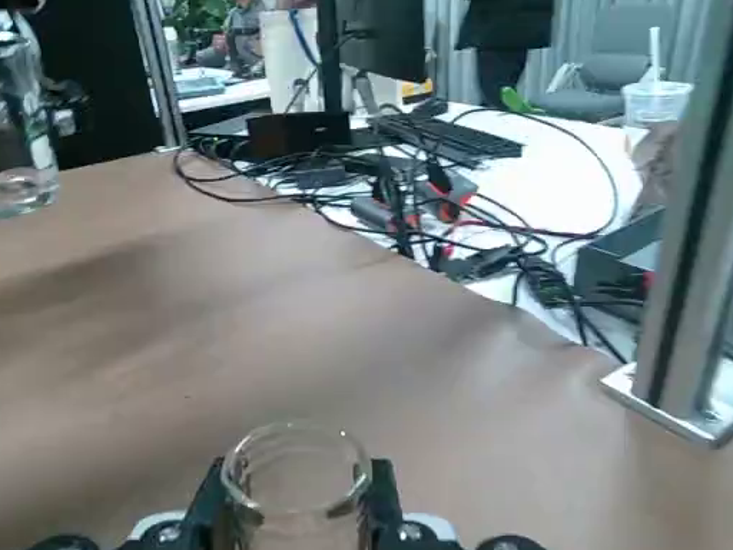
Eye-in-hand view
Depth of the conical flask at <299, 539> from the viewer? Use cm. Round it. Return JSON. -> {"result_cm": 12}
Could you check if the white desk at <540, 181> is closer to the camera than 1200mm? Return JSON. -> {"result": true}
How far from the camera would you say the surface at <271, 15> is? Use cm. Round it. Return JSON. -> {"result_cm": 144}
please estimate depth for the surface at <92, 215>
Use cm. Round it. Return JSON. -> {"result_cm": 88}
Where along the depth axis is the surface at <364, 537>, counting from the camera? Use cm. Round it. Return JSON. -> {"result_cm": 13}
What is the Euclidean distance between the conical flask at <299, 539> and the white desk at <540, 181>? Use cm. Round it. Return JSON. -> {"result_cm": 80}
